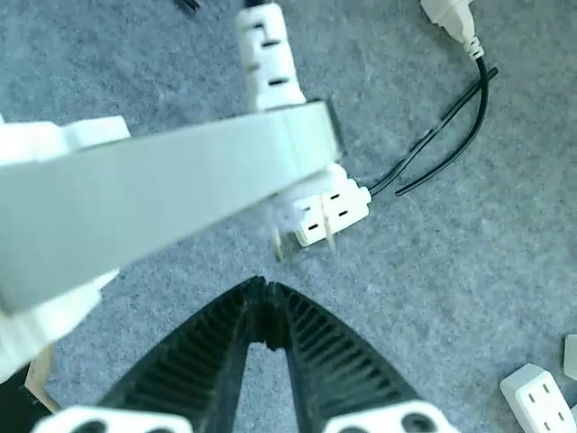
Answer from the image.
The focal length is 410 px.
The distance between the lens and the surface at 492,50 is 29.7 centimeters.
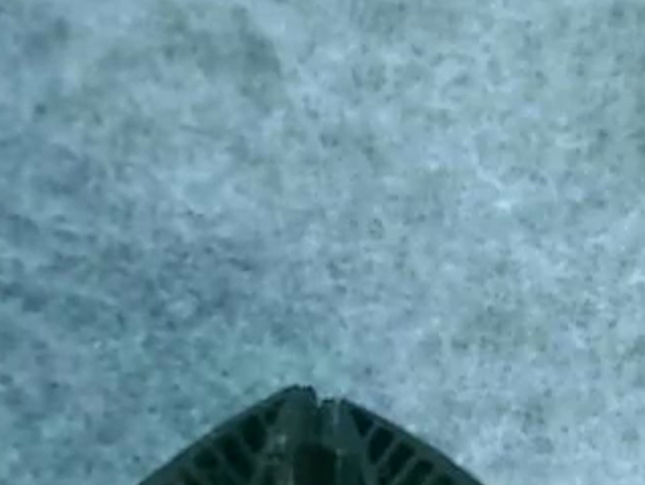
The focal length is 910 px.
The distance between the lens and the surface at 251,130 is 13.1 centimeters.
